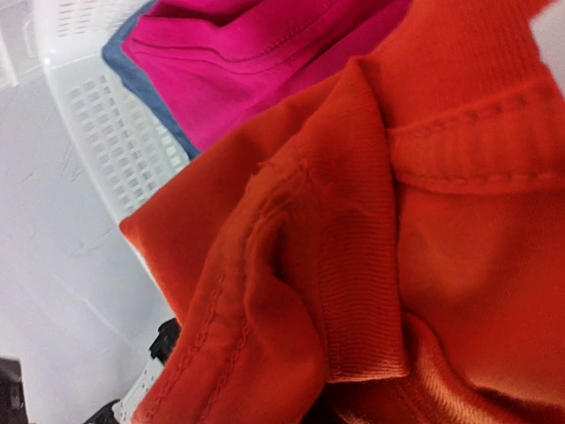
**Distance from camera: which is greater, point column 52, row 270 or point column 128, row 360?**
point column 128, row 360

**For this image, determine the depth of point column 18, row 117. Give it in inches.**
12.9

**Please tell me the depth of point column 93, row 214 as seen from the camera. Give it in inches.**
18.0

**From where the camera stands, is point column 94, row 286 or point column 352, row 200 closer?**
point column 352, row 200

**i need the depth for point column 324, row 265
Give it in inches.**
2.4

**Estimate, in the real 3D scene, the distance from point column 352, row 200 to point column 18, row 117. Give it in inches.**
19.9

